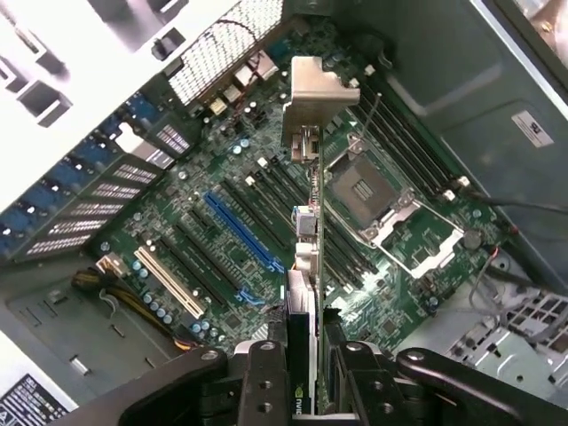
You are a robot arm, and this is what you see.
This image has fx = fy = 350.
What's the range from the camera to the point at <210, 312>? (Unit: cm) 34 cm
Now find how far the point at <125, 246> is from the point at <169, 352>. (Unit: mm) 108 mm
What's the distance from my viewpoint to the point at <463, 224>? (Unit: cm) 36 cm
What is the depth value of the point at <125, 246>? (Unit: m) 0.33 m
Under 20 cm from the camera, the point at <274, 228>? no
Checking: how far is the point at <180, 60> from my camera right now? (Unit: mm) 200 mm
